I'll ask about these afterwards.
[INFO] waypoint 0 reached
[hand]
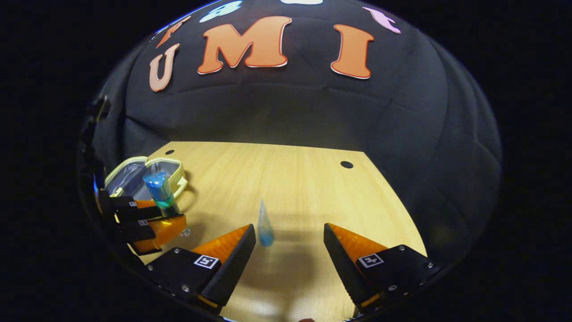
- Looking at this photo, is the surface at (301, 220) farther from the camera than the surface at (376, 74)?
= no
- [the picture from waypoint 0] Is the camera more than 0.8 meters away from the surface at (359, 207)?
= no
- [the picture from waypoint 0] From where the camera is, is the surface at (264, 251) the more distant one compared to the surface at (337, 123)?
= no
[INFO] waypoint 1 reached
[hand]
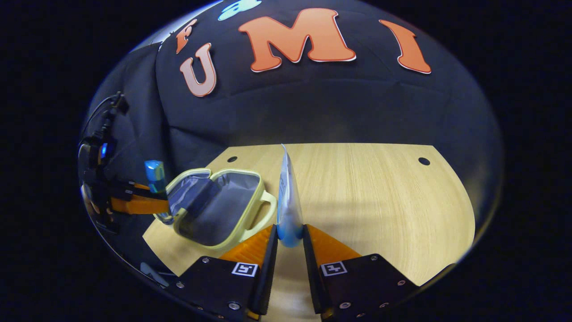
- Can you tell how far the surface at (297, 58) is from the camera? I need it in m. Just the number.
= 0.349
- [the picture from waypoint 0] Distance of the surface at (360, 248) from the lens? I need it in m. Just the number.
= 0.086
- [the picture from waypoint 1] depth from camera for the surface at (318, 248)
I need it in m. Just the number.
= 0.091
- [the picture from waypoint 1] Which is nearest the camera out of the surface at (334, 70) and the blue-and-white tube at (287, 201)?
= blue-and-white tube at (287, 201)
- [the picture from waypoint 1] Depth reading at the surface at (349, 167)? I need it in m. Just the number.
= 0.443
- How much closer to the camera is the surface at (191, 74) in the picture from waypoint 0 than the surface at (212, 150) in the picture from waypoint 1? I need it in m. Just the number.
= 0.416
